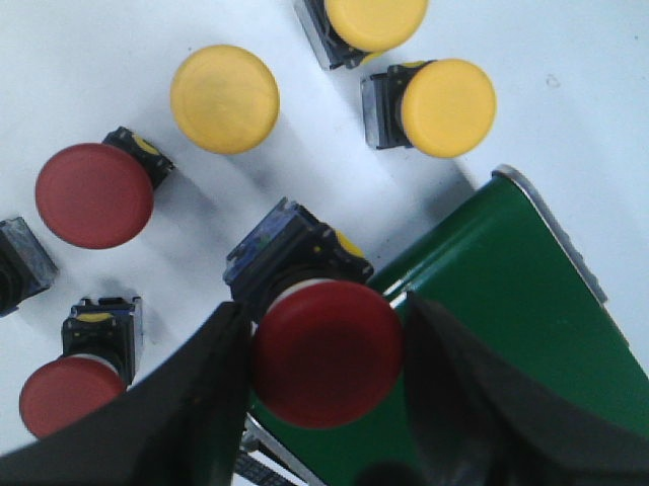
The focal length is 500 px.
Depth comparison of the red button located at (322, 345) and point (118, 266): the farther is point (118, 266).
